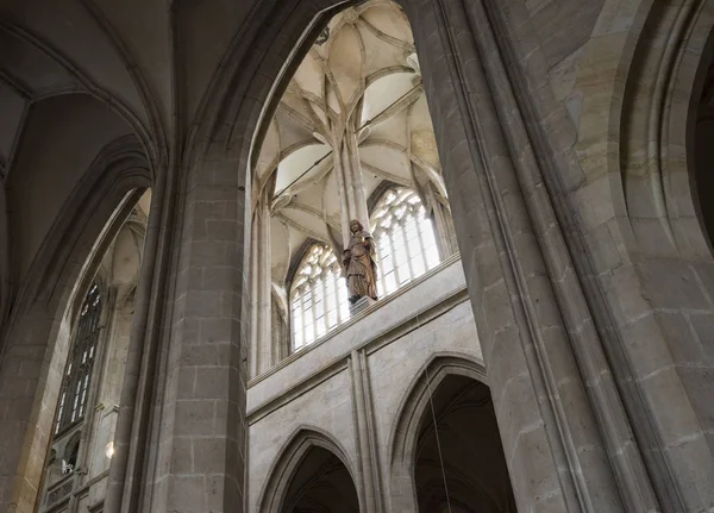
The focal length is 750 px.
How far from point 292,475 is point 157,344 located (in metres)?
5.13

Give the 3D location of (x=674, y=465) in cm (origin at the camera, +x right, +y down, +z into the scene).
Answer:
(122, 81, 290)

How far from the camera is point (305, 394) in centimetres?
1086

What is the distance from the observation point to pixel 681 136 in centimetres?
389

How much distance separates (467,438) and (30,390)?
648 centimetres

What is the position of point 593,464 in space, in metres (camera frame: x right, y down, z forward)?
(0.95, 0.84, 3.04)

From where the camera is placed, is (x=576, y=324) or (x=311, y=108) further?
(x=311, y=108)

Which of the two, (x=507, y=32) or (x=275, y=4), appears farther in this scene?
(x=275, y=4)

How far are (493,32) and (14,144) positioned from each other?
7.51 meters

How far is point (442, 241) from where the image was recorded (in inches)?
571

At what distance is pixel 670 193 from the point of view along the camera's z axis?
3756 millimetres

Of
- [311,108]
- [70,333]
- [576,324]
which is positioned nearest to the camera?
[576,324]

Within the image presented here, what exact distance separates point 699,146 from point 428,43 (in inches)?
90.6

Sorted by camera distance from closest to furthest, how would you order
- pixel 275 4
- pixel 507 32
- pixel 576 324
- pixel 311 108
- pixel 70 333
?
pixel 576 324 → pixel 507 32 → pixel 275 4 → pixel 70 333 → pixel 311 108

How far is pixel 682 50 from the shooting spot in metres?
4.04

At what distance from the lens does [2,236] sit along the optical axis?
33.8ft

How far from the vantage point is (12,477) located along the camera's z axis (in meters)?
8.41

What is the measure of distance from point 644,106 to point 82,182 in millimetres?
8384

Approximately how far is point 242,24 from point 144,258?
3.19m

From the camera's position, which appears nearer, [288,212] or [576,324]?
[576,324]

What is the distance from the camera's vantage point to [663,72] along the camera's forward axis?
4.03 m

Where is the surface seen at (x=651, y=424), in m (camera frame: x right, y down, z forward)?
(1.20, 0.69, 3.08)

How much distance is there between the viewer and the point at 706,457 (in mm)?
2820
